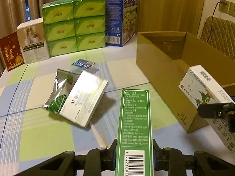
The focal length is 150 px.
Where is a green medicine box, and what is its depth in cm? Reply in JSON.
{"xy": [135, 126], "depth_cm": 12.3}
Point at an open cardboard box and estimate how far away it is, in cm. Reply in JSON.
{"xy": [165, 75], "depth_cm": 36.2}
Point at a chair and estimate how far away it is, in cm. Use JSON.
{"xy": [230, 41], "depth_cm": 67.6}
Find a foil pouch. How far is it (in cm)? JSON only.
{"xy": [58, 90], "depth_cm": 35.9}
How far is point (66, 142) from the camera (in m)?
0.30
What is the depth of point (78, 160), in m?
0.09
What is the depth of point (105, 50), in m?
0.61
